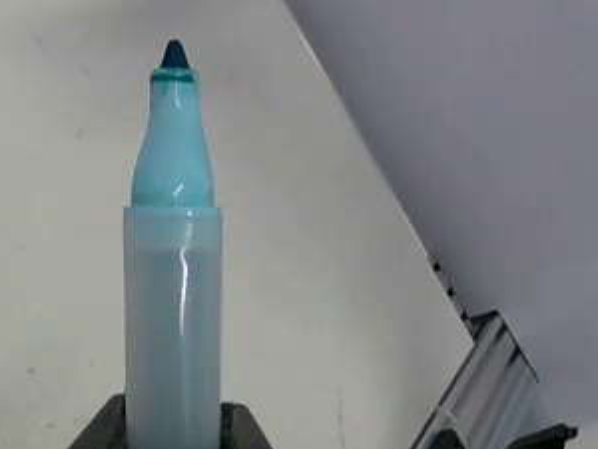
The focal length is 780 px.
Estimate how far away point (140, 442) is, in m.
0.116
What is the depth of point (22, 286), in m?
0.435
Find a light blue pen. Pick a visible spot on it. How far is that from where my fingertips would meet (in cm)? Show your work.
Where the fingertips would meet: at (183, 417), depth ≈ 14.9 cm
Light blue pen: at (170, 214), depth ≈ 10.9 cm
Ahead = object depth − fingertip depth = 10.9 − 14.9 = -4.0 cm
Right of the fingertips ≈ 0.0 cm
Down from the fingertips ≈ -3.3 cm
Straight-line distance = √(ahead² + right² + down²) = √((-4.0)² + 0.0² + (-3.3)²) = 5.2 cm
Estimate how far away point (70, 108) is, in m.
0.495
